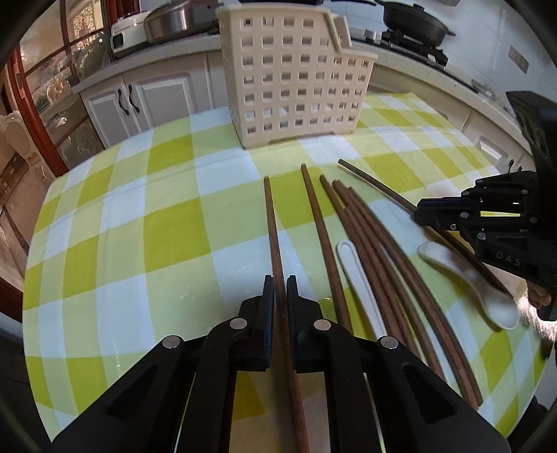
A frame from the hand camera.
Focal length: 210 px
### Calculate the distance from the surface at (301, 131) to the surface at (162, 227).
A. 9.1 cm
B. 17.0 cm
B

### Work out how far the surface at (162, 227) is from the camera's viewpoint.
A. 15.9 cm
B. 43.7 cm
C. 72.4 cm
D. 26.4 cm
A

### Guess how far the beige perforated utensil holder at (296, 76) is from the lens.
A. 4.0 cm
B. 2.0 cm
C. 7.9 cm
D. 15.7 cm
D

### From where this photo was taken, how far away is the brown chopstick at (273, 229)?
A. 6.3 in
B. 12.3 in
A

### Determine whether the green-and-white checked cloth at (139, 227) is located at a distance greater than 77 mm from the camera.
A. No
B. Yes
B

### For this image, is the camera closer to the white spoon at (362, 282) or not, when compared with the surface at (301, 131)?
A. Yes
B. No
A

